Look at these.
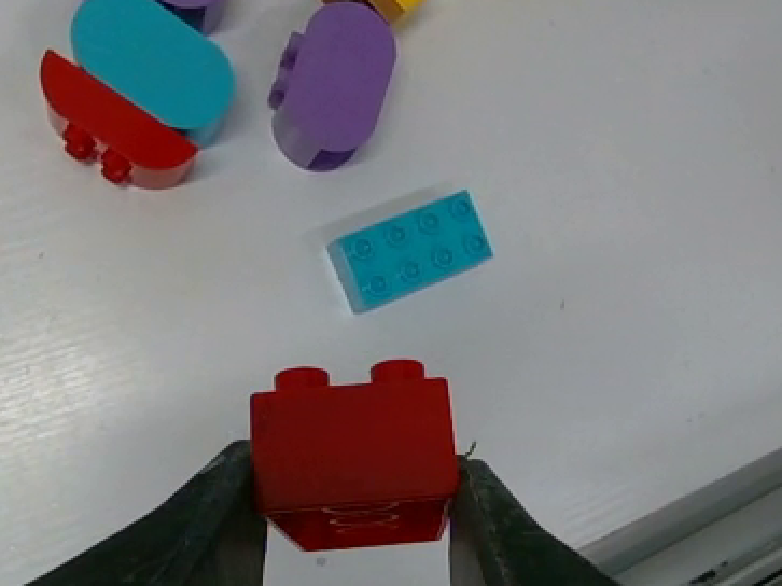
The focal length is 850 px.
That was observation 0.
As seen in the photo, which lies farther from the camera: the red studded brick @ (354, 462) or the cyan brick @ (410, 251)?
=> cyan brick
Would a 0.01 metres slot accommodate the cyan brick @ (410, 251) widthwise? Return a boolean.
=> false
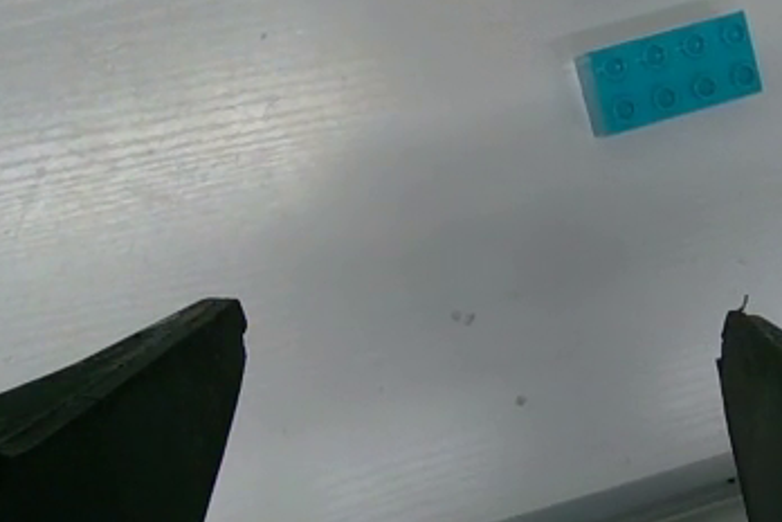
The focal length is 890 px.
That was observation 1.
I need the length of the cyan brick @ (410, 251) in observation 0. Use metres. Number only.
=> 0.067
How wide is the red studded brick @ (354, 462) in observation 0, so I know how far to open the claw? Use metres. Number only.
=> 0.032
